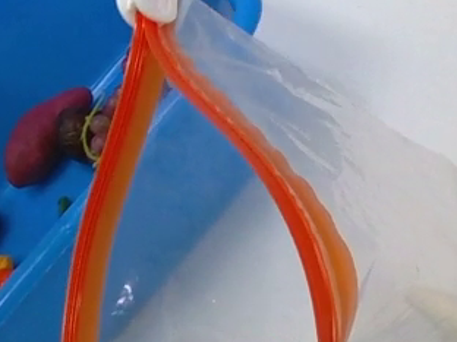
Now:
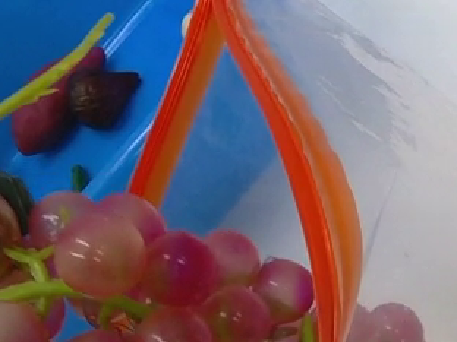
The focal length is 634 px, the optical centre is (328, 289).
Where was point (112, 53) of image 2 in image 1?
[98, 94]
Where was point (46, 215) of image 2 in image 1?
moved
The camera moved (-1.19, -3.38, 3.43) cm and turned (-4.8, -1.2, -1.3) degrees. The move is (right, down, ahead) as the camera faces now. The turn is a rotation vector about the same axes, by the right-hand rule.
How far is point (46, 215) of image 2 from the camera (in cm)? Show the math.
Match in image 1: it moved, so can't triangulate
Estimated depth ≈ 15.5 cm
